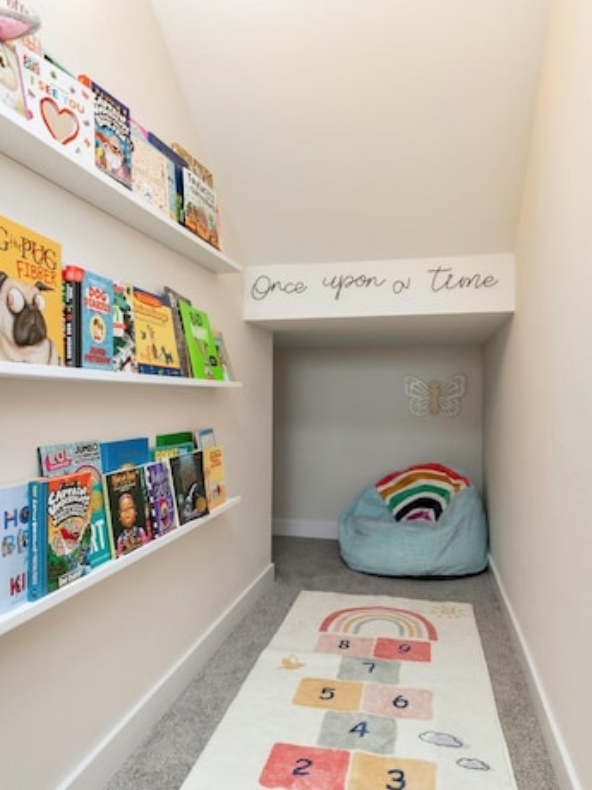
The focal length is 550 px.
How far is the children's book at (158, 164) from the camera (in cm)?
162.3
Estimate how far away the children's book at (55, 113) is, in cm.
119.6
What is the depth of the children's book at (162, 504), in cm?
160.6
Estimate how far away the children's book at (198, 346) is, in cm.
191.3
